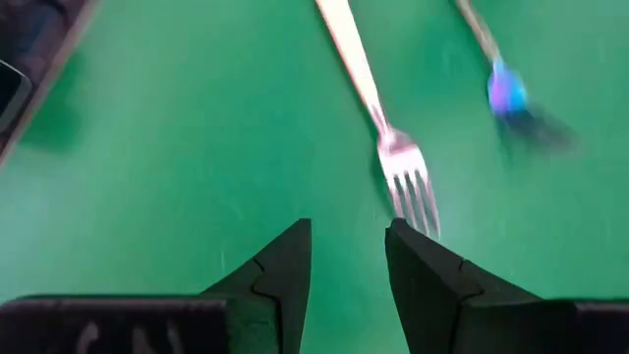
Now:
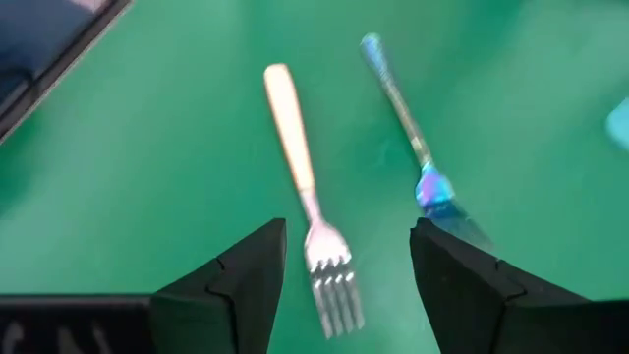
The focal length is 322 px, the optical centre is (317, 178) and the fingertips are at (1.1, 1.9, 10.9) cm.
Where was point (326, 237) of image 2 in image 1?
[398, 145]
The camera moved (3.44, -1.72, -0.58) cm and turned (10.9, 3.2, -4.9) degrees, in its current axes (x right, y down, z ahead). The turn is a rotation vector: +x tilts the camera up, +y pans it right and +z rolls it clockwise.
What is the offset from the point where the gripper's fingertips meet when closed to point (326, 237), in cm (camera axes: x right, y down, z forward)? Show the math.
Same point in image 1: (398, 145)
Lens distortion: small
Without the rotation = (398, 145) rotated by (-10.9, -3.2, 4.9) degrees = (379, 213)
Shift in x = 379 - 326 = 53 px
Pixels from centre = 379 - 317 = 62 px
Depth = (focal length × move right - pixels from centre × move ahead) / shift = (322 × 3.44 - 62 × (-0.58)) / 53 = (1107.68 - (-35.96)) / 53 = 1143.64 / 53 = 21.6 cm
Right of the camera = (x - centre x) × depth / focal length = (326 - 317) × 21.6 / 322 = 0.6 cm
Down from the camera = (y - centre y) × depth / focal length = (237 - 178) × 21.6 / 322 = 4.0 cm
From the fingertips = (right, down, depth) - fingertips = (0.6, 4.0, 21.6) - (1.1, 1.9, 10.9) = (-0.5, 2.1, 10.7) cm
Between the fingers? no
